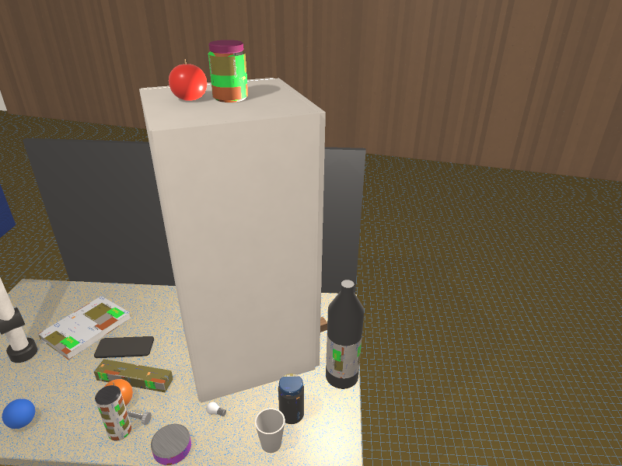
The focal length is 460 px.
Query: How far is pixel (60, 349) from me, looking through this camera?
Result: Approximately 1278 mm.
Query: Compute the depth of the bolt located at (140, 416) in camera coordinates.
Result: Approximately 1099 mm.
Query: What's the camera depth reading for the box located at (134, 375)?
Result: Approximately 1186 mm.
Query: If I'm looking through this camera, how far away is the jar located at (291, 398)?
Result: Approximately 1052 mm.
